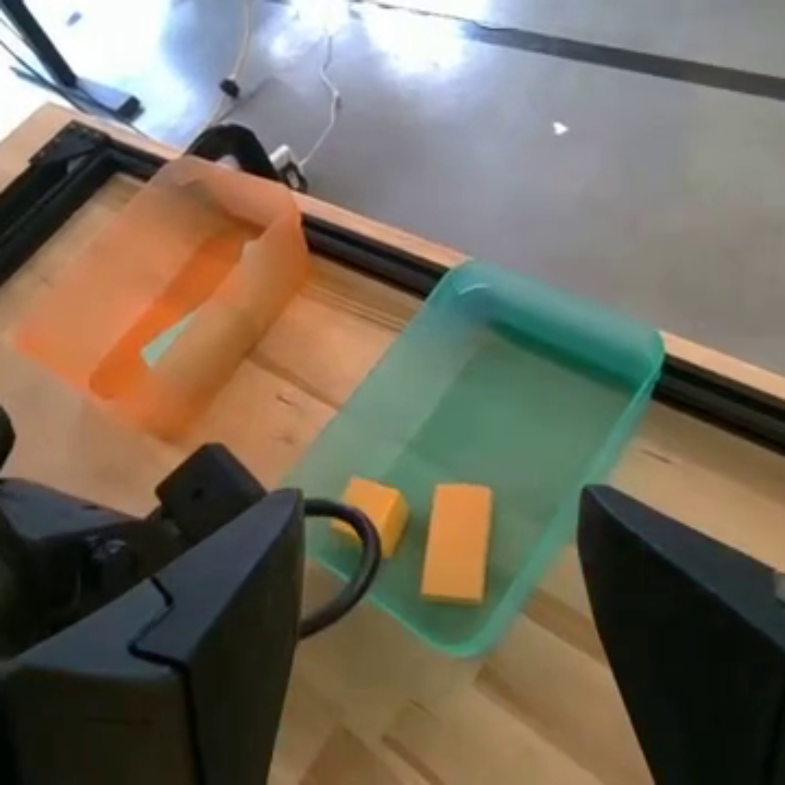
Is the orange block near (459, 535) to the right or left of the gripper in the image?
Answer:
right
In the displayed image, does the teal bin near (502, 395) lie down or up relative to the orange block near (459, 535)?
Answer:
up
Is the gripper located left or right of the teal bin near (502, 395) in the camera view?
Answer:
left
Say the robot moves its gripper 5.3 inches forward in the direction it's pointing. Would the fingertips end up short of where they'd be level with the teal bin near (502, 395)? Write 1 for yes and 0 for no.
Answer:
1
